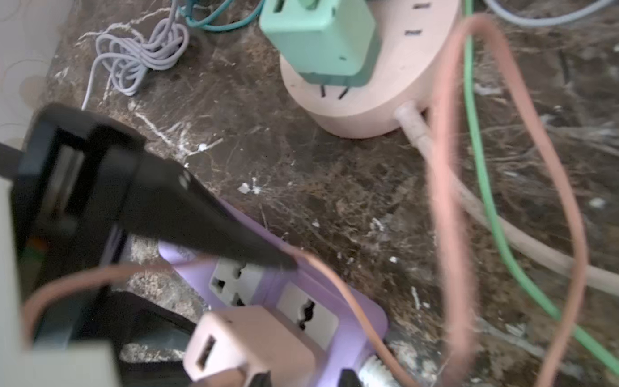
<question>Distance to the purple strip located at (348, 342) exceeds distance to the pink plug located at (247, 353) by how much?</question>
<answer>about 2.5 cm</answer>
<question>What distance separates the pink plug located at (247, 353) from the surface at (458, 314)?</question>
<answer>about 9.6 cm</answer>
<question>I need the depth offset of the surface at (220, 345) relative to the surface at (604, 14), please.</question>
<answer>about -3.0 cm</answer>
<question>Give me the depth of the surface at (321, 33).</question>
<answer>about 12.4 cm</answer>
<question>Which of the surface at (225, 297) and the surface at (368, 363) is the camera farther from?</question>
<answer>the surface at (225, 297)</answer>
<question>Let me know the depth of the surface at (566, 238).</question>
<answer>about 12.6 cm</answer>
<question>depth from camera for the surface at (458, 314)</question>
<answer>about 13.6 cm</answer>
